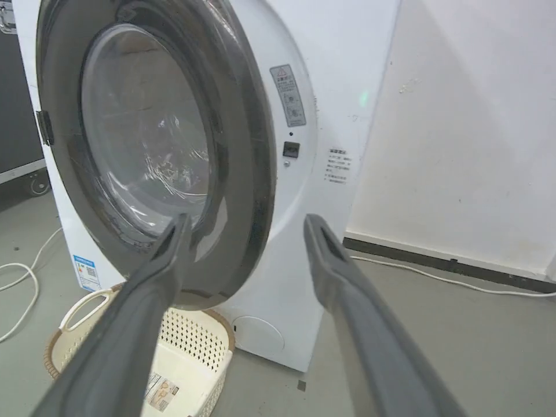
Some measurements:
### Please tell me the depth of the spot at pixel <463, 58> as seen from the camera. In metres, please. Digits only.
0.767

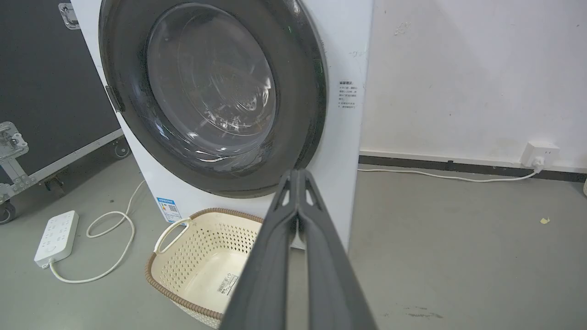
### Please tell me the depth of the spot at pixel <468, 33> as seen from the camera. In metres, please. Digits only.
0.711

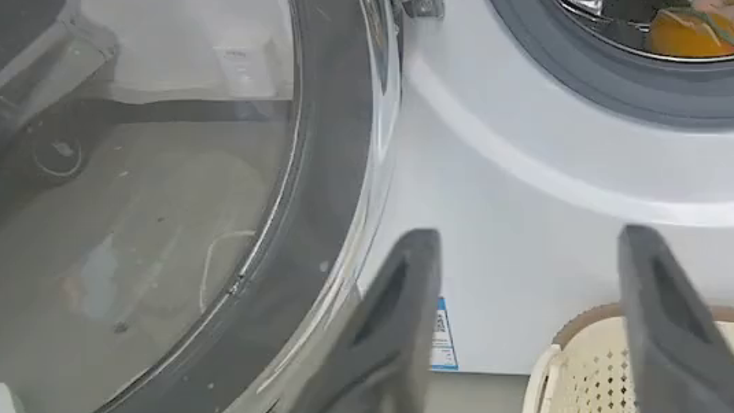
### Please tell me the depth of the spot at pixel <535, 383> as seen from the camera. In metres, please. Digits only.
0.487

